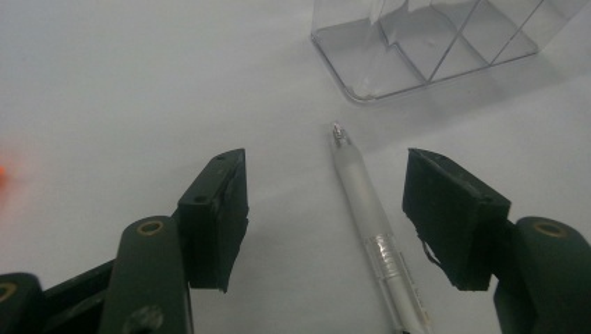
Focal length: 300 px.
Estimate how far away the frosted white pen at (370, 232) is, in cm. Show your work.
Physical span: about 1.2 cm
Edge pixels: (358, 237), (390, 225)
Span in the image = sqrt((390 - 358)^2 + (237 - 225)^2) = 34 px
Distance from the camera = focal length * physical span / span in the image = 300 * 1.2 / 34 = 10.6 cm
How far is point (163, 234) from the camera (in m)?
0.06
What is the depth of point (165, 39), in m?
0.17
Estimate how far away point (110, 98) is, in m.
0.14
